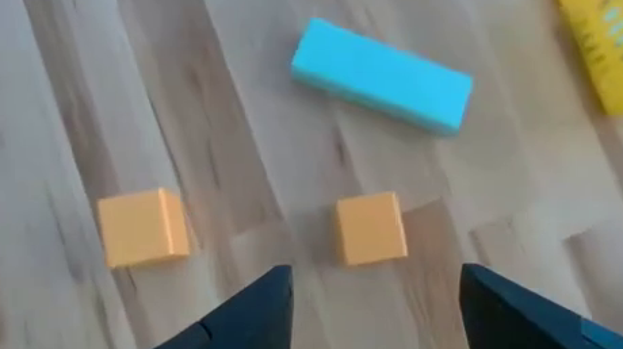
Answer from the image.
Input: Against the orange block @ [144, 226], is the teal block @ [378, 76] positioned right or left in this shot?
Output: Right
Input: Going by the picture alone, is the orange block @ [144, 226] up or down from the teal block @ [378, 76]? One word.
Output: Down
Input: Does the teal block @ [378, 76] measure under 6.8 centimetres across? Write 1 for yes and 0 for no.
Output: 1
